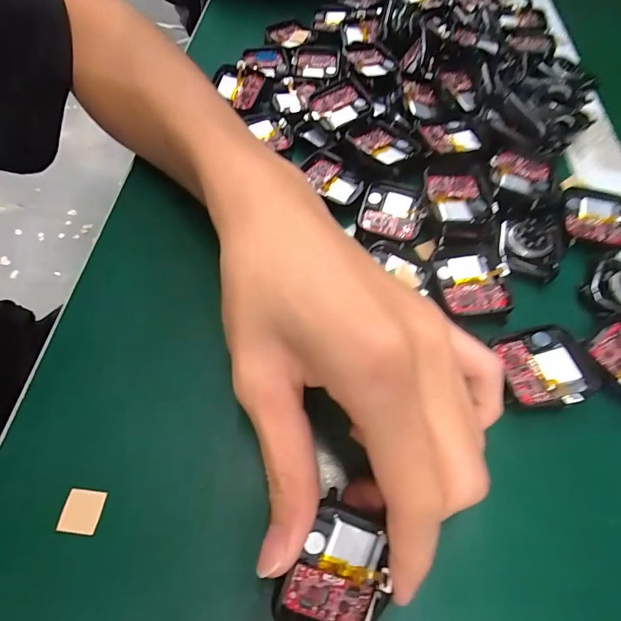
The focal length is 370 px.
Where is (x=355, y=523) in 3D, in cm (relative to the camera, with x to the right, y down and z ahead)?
(1.7, 7.8, 13.5)

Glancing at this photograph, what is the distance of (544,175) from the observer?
0.727 ft

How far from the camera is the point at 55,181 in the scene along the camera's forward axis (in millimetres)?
1247

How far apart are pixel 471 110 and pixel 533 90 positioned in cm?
5.2

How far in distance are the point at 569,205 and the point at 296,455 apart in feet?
0.723

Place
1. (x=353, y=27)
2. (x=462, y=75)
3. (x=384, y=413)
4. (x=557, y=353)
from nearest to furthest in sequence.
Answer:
(x=384, y=413) < (x=557, y=353) < (x=462, y=75) < (x=353, y=27)

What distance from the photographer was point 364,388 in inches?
4.15

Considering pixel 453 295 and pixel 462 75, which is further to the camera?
pixel 462 75

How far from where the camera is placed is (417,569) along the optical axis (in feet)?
0.393

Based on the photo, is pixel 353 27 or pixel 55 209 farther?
pixel 55 209

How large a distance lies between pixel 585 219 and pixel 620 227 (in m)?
0.018

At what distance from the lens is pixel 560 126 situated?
0.248 meters

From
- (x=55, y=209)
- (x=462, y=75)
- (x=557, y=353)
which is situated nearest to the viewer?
(x=557, y=353)

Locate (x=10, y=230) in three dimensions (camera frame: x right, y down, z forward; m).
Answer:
(-0.973, -0.260, 1.195)

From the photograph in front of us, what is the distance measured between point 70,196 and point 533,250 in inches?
57.80

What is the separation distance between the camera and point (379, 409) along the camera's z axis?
0.107 m

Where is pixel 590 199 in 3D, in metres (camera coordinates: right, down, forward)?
(0.171, -0.068, 0.225)

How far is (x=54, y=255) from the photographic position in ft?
3.846

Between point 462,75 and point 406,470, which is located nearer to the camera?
point 406,470

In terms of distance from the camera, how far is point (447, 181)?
0.219 m

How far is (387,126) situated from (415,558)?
24.0cm

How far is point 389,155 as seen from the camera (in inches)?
9.15

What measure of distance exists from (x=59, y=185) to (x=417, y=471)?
4.996ft
